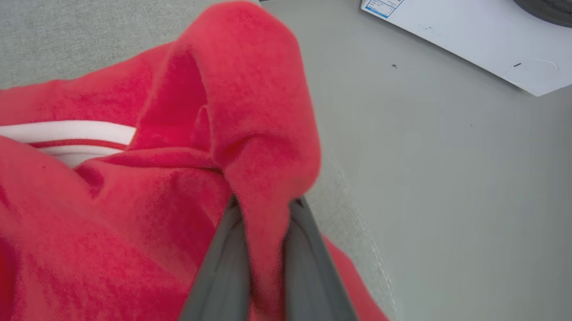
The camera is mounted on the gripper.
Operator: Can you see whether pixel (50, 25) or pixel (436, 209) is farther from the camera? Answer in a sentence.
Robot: My answer is pixel (436, 209).
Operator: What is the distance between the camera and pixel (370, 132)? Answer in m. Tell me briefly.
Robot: Roughly 0.61 metres.
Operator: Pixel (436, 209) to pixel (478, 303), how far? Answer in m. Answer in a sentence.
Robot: They're about 0.20 metres apart.
